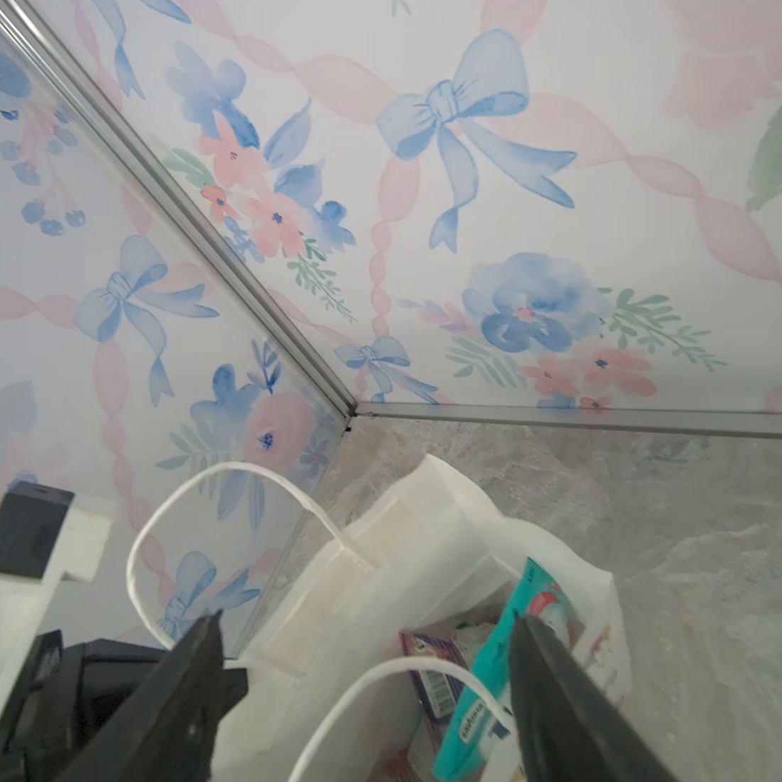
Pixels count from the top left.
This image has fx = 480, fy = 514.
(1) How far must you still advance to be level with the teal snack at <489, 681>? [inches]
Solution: 4.7 inches in the pointing direction.
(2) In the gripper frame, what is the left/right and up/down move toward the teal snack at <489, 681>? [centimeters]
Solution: The gripper should go 6.9 centimeters right and 20.2 centimeters down.
